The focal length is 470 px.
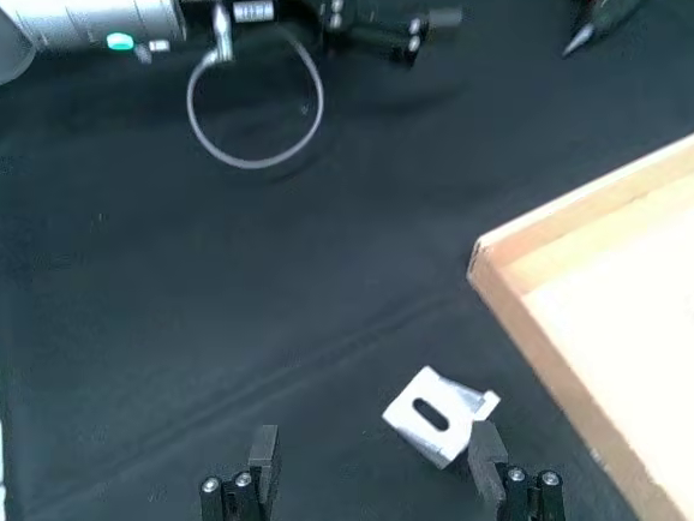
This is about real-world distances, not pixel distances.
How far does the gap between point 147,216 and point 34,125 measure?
141 mm

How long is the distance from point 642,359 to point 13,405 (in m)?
0.35

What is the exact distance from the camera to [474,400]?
21.9 cm

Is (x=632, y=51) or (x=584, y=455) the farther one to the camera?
(x=632, y=51)

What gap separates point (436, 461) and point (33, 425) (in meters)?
0.22

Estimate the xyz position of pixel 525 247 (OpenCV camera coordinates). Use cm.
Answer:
(10.4, -0.7, 27.8)

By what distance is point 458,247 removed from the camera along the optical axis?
0.29 metres

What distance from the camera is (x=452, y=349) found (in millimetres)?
262

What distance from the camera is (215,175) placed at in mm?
332

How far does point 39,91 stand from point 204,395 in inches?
11.91

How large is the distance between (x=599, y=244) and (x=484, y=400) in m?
0.14

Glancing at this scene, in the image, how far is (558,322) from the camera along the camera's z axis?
265mm

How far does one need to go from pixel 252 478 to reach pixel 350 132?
0.868 ft

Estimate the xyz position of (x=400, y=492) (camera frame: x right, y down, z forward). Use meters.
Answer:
(0.026, 0.114, 0.228)

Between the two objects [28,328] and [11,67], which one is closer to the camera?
[11,67]

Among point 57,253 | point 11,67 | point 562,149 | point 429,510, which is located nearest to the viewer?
point 429,510

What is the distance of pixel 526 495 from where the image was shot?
128 millimetres

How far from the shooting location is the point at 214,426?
0.813ft

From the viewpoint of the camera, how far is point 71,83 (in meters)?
0.39

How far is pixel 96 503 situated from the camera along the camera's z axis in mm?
233

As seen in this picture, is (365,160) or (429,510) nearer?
(429,510)

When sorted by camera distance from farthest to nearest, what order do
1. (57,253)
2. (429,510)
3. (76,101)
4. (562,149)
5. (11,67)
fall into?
1. (76,101)
2. (562,149)
3. (57,253)
4. (11,67)
5. (429,510)

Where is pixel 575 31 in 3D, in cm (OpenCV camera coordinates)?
(17.8, -17.8, 37.3)
